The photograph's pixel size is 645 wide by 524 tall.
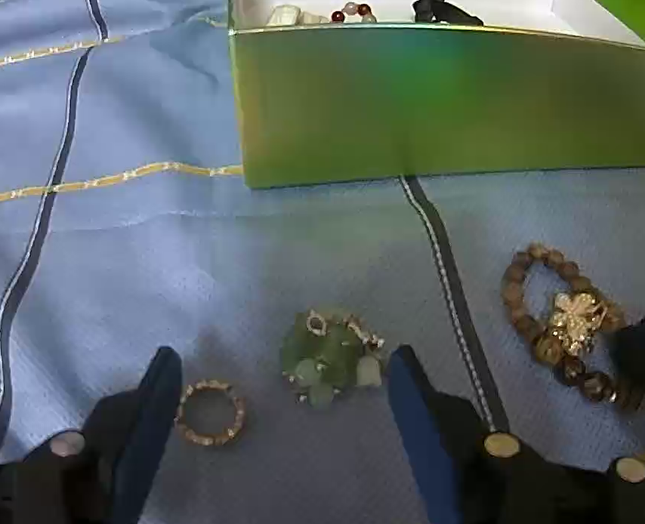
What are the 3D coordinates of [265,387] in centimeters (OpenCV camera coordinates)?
(-1.8, 4.0, 14.4)

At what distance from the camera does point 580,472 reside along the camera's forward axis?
75 millimetres

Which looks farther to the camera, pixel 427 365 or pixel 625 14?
pixel 625 14

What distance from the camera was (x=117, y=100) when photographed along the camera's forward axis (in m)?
0.232

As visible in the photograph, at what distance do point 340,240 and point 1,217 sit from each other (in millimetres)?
159

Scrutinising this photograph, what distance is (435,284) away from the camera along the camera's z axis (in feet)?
0.556

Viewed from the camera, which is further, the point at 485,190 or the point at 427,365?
the point at 485,190

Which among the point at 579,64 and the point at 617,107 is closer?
the point at 579,64

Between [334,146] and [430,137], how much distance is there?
0.040 metres

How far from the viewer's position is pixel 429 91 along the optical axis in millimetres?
162

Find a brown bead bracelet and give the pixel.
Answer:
(564, 324)

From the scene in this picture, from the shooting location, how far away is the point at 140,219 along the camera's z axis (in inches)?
7.21

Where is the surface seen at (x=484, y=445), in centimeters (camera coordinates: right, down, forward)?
(3.1, 3.5, 7.9)

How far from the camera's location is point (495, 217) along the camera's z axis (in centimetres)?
18.9

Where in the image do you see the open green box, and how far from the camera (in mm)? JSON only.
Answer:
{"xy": [472, 97], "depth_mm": 167}

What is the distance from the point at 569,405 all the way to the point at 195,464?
4.98 inches

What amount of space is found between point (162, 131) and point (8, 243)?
9.4cm

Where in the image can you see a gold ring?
(211, 412)

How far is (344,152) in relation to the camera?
183 millimetres

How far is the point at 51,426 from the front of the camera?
0.125 meters
